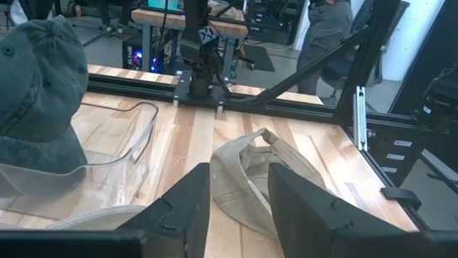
tool tip to the fabric located at (14, 78) along axis (cm) = 17.8
lateral correction for the fabric located at (14, 78) = left
Cam-frame TCP up/down to face the tan hat located at (234, 189) = down
forward gap from the fingertips along the gripper's pointing direction to the tan hat located at (234, 189) (cm) = 23.8
